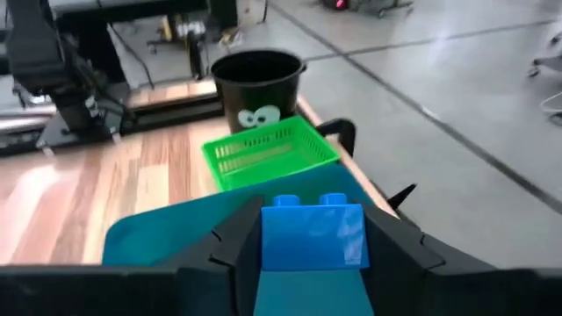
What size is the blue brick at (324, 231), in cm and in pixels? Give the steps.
Real size ≈ 3.1 cm
Opposite edges: (262, 234), (364, 230)
Size in the image = √((364 − 262)² + (234 − 230)²) = 102 px
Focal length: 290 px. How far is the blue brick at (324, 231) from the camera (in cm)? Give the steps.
Depth = focal length × real size ÷ size in the image = 290 × 3.1 ÷ 102 = 8.8 cm
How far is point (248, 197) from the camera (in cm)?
31.4
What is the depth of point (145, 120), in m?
0.521
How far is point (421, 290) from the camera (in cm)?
6.0
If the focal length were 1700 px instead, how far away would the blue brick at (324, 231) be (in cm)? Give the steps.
Depth = focal length × real size ÷ size in the image = 1700 × 3.1 ÷ 102 = 51.7 cm
